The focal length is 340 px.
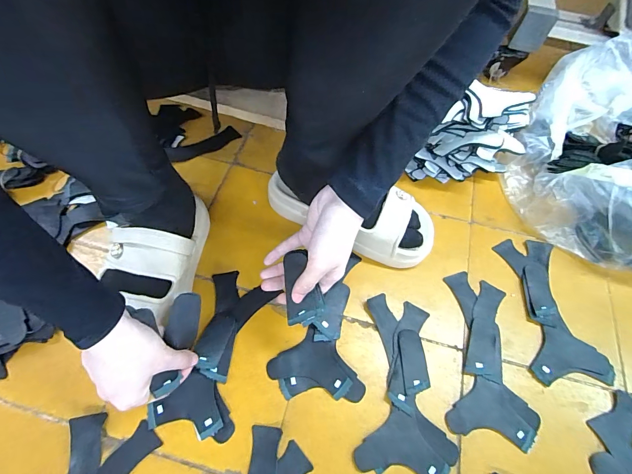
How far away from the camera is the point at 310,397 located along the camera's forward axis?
0.40 metres

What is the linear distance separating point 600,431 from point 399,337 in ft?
0.80

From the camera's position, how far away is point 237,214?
1.707ft

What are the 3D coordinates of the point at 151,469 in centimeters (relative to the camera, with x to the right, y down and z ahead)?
(-17.4, 24.6, 36.2)

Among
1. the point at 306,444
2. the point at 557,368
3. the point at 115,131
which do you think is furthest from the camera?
the point at 557,368

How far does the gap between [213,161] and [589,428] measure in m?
0.62

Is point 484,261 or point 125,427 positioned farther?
point 484,261

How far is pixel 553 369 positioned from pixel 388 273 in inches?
9.05

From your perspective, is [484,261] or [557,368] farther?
[484,261]

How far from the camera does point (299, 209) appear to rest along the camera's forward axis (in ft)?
1.62

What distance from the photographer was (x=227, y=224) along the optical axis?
510 millimetres

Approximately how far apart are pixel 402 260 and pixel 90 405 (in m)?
0.41

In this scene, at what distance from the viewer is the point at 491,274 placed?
483 mm

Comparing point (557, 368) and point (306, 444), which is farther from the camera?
point (557, 368)

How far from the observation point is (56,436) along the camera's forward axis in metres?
0.37

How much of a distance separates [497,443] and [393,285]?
0.690 feet

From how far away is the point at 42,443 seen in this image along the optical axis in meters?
0.37

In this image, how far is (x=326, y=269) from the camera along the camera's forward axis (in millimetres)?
337

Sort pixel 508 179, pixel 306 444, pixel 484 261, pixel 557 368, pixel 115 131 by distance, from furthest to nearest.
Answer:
pixel 508 179, pixel 484 261, pixel 557 368, pixel 306 444, pixel 115 131

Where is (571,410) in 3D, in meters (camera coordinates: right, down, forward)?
(0.301, 0.205, 0.403)

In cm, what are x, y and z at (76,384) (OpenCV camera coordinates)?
(-28.1, 17.3, 39.9)

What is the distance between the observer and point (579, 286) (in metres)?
0.48

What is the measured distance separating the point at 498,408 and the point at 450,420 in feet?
0.20
